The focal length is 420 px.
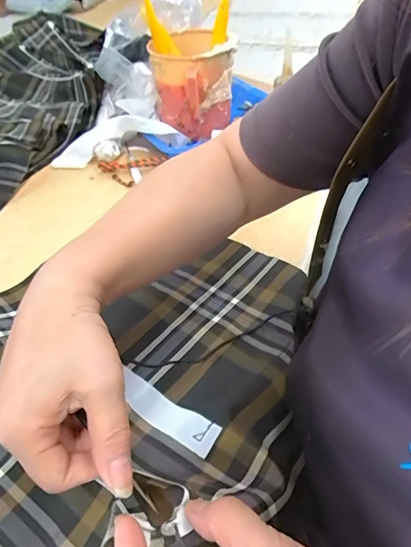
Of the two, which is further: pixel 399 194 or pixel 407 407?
pixel 399 194

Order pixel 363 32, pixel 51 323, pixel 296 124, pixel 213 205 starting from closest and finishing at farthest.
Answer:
pixel 51 323 → pixel 363 32 → pixel 296 124 → pixel 213 205

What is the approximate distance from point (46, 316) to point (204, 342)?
0.173 metres

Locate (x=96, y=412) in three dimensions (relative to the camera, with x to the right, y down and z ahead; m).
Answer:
(-0.057, 0.072, 0.216)

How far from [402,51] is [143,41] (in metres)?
0.593

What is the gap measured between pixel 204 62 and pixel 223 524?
1.758 feet

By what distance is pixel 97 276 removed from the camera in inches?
9.56

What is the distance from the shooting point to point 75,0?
1.165m

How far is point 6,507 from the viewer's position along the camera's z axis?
0.285 meters

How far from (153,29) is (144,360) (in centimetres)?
45.9

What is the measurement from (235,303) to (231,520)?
22.0 centimetres

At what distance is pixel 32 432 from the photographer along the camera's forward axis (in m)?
0.209

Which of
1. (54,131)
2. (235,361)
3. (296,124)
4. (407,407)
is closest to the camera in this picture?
(407,407)

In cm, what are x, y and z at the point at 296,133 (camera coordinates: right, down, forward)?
(6.3, -9.7, 28.8)

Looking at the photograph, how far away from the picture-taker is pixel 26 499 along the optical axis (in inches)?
11.37

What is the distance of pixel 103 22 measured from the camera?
1265mm

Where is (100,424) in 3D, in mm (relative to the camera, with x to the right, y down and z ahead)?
(-54, 79, 216)

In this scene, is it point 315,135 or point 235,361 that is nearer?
point 315,135

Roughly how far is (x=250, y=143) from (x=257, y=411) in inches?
7.83

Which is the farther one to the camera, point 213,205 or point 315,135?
point 213,205

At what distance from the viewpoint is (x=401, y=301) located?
0.211 meters

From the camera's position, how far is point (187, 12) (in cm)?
57.4

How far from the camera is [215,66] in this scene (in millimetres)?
570
